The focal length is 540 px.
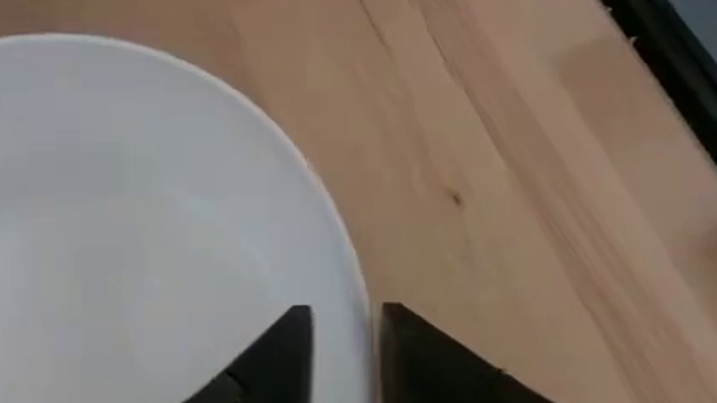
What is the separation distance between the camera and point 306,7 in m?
0.307

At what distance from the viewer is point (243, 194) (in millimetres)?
148

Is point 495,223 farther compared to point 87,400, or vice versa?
point 495,223

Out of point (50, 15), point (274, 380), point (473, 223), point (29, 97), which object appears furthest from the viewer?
point (50, 15)

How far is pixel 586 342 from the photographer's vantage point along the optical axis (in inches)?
9.58

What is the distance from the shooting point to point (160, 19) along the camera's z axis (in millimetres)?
296

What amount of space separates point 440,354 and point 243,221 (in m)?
0.085

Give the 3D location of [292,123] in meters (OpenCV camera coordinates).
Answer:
(-0.034, -0.039, 0.275)

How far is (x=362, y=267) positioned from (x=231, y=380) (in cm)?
18.0

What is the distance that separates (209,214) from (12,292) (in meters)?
0.064

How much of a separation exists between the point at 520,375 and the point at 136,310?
0.538 feet

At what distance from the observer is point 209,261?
153 mm

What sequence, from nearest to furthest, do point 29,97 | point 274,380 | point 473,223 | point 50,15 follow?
point 274,380 < point 29,97 < point 473,223 < point 50,15

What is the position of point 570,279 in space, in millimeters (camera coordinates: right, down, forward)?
(96, 36, 255)

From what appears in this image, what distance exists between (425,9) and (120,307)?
0.239 metres

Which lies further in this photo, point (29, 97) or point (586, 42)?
point (586, 42)

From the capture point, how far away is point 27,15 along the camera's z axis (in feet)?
0.951

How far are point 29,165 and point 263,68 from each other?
15.9 centimetres

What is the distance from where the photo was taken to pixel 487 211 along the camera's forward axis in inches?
10.45

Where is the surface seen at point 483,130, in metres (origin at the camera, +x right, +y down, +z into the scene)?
(0.062, -0.036, 0.284)

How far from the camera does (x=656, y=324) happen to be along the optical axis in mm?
250

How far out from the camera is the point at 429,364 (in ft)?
0.252
